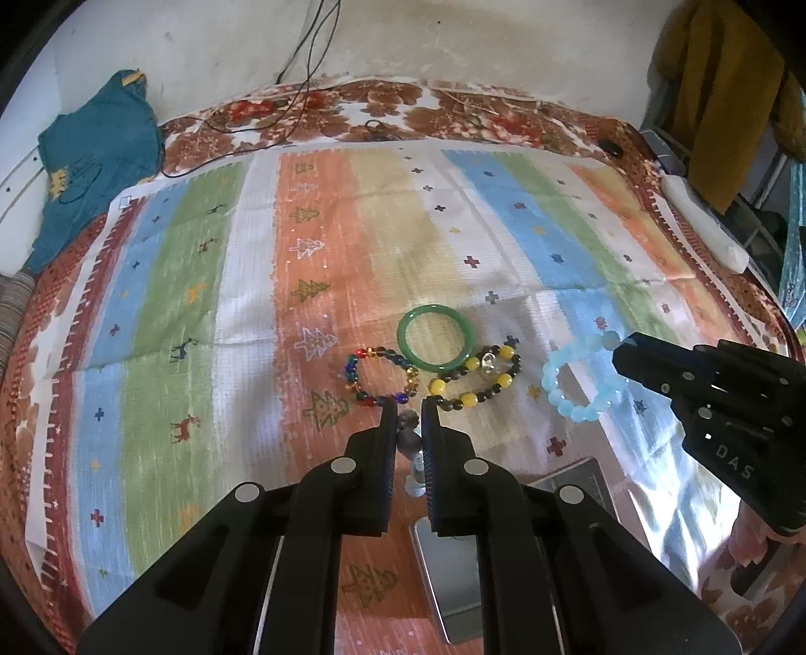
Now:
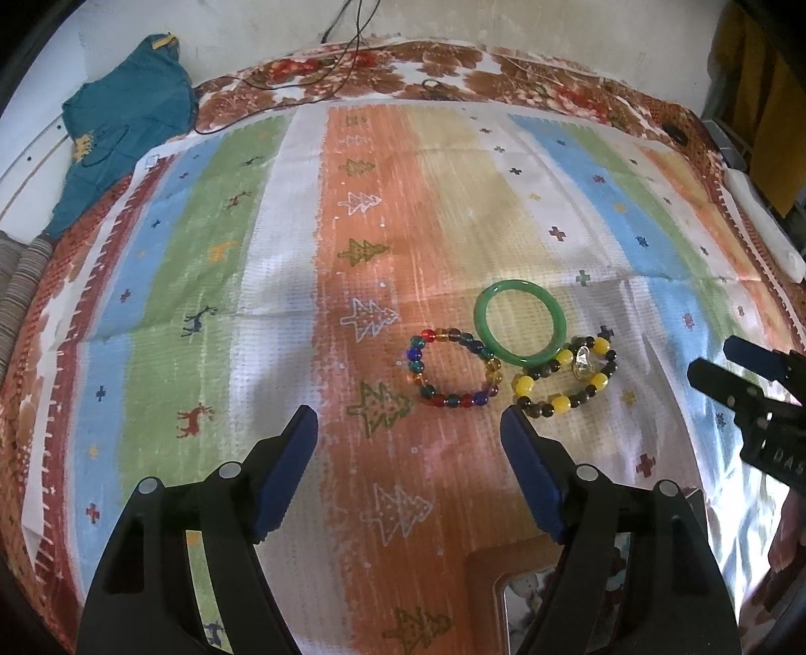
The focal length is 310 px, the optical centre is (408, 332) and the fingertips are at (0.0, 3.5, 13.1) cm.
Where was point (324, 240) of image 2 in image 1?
[279, 281]
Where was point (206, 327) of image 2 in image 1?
[190, 355]
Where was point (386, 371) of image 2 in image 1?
[330, 382]
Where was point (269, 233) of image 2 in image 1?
[235, 276]
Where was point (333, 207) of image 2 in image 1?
[286, 252]
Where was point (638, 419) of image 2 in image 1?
[545, 409]
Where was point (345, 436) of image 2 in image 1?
[302, 432]
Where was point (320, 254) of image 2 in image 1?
[276, 293]
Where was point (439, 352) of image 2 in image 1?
[370, 365]
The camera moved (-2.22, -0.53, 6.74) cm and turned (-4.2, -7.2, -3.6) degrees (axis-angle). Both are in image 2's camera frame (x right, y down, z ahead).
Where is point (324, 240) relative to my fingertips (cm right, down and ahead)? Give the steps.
Same point in image 1: (279, 281)
Lens distortion: too large to triangulate
Estimated depth ≈ 26.1 cm
Right of the camera ≈ -7.5 cm
Down from the camera ≈ -8.2 cm
From the fingertips = (right, down, depth) - fingertips = (-7.5, -8.2, 26.1) - (0.0, 3.5, 13.1) = (-7.5, -11.7, 13.0) cm
Between the fingers? no
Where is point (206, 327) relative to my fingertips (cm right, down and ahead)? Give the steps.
Same point in image 1: (190, 355)
Lens distortion: too large to triangulate
Estimated depth ≈ 21.2 cm
Right of the camera ≈ -16.3 cm
Down from the camera ≈ -0.4 cm
From the fingertips = (right, down, depth) - fingertips = (-16.3, -0.4, 21.2) - (0.0, 3.5, 13.1) = (-16.3, -3.9, 8.1) cm
Between the fingers? no
